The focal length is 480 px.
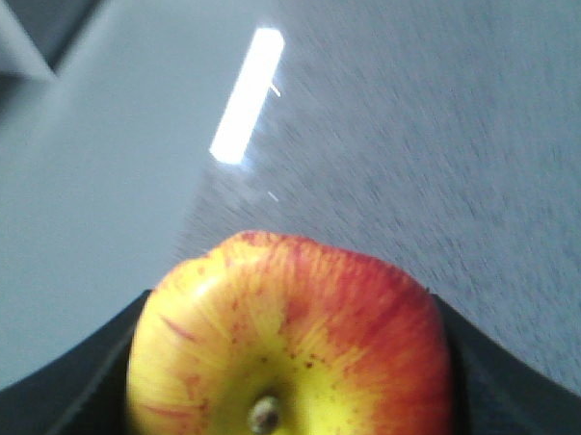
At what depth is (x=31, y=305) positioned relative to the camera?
1.252 metres

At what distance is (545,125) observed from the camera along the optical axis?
1.673ft

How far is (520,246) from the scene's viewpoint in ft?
1.422

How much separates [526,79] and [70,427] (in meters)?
0.601

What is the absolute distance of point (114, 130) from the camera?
146.3cm

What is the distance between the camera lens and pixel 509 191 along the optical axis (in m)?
0.468

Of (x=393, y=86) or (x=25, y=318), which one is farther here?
(x=25, y=318)

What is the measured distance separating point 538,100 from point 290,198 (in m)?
0.301

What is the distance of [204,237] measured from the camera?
0.469 meters

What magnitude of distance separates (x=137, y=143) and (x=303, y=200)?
1082mm

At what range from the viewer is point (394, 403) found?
8.3 centimetres

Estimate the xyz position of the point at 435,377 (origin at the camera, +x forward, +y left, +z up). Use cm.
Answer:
(8.6, -2.6, -2.9)

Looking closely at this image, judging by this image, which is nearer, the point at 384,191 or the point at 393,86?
the point at 384,191

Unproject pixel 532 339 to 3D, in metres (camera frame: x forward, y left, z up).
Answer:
(0.388, -0.195, -0.098)

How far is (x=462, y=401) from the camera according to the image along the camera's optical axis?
0.085 metres

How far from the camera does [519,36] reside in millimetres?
591

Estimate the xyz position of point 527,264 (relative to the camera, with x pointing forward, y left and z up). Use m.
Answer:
(0.424, -0.209, -0.041)

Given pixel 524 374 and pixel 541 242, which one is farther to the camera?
pixel 541 242

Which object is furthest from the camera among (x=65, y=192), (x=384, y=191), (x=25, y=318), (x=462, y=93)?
(x=65, y=192)

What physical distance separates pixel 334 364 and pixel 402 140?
18.05 inches

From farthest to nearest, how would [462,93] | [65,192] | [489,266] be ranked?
[65,192] > [462,93] > [489,266]

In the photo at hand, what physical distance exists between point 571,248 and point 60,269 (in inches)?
48.10

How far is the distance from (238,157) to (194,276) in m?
0.442
